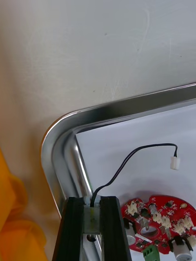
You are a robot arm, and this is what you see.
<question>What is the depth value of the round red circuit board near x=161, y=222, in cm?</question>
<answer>15.4</answer>
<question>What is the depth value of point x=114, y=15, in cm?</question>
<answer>12.3</answer>
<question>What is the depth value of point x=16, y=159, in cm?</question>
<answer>15.7</answer>
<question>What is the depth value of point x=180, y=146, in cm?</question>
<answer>15.2</answer>
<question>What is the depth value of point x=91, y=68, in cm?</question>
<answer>13.4</answer>
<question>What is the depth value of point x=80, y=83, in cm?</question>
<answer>13.7</answer>
